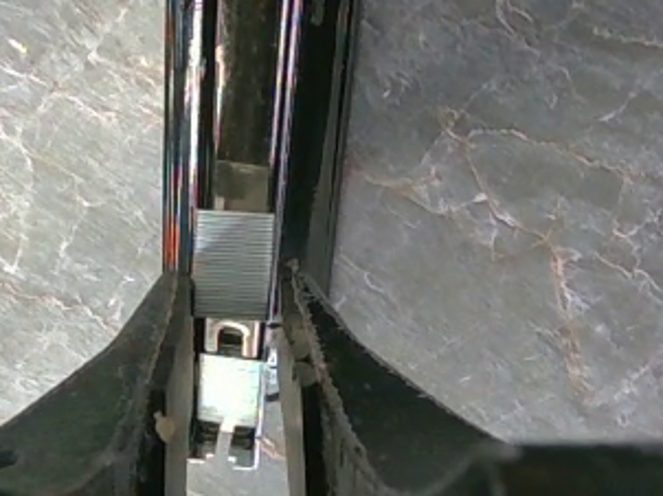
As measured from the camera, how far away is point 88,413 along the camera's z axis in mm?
87

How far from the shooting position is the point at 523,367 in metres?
0.202

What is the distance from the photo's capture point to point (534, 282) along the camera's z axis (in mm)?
186

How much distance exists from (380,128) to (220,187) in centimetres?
4.1

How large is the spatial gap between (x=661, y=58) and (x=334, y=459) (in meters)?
0.109

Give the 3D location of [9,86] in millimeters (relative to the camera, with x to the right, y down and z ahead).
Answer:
(-63, -32, 162)

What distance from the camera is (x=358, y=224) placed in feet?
0.588

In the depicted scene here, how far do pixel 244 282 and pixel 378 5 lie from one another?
0.054m

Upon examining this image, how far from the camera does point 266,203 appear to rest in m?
0.138

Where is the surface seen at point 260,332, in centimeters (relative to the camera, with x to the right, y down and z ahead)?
(-1.3, 1.5, 15.3)

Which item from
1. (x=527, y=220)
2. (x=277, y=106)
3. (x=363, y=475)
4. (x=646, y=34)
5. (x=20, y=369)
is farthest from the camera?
(x=20, y=369)

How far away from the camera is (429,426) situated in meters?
0.086

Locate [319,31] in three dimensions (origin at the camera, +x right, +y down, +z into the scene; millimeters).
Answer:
(-2, -33, 129)

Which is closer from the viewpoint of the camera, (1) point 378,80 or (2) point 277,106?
(2) point 277,106

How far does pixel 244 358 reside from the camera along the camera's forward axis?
0.511 ft

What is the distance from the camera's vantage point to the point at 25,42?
0.156m

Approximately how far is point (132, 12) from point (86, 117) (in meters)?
0.026

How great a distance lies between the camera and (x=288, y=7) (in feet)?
0.396

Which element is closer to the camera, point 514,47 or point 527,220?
point 514,47

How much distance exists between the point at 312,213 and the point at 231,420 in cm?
4.2

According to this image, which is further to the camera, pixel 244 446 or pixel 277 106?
pixel 244 446

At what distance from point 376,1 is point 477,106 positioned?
28 millimetres

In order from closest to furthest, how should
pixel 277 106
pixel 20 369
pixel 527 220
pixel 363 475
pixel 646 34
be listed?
pixel 363 475
pixel 277 106
pixel 646 34
pixel 527 220
pixel 20 369
